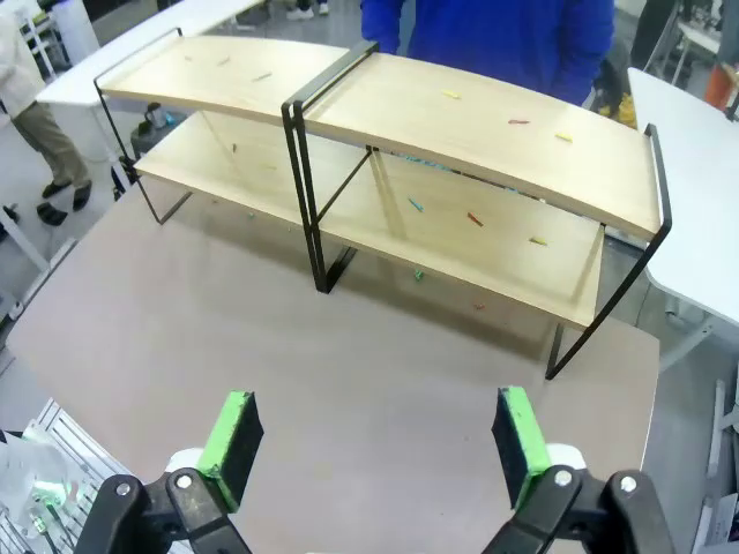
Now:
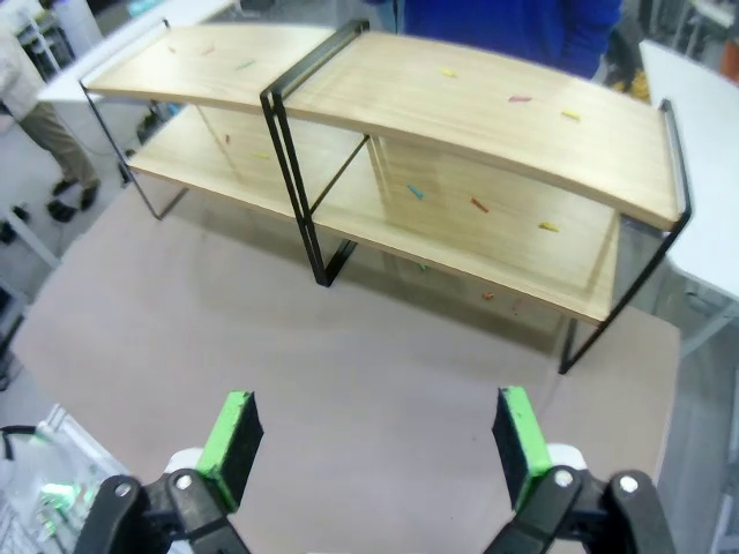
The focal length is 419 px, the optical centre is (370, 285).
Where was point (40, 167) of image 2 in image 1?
[32, 168]
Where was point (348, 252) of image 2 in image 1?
[347, 260]
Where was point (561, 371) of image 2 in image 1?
[548, 376]
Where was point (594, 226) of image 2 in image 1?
[580, 241]
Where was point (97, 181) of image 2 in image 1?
[90, 183]
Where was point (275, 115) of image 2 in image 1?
[294, 126]
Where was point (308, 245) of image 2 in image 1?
[312, 251]
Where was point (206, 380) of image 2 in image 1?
[206, 379]
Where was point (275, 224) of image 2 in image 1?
[276, 232]
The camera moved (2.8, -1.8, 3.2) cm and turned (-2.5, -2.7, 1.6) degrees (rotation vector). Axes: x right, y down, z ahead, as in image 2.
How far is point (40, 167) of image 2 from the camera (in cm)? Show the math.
Same point in image 1: (32, 168)
Lens distortion: too large to triangulate
Estimated depth: about 231.5 cm
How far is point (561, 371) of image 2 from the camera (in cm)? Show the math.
Same point in image 1: (548, 376)
Lens distortion: too large to triangulate
Estimated depth: about 57.0 cm
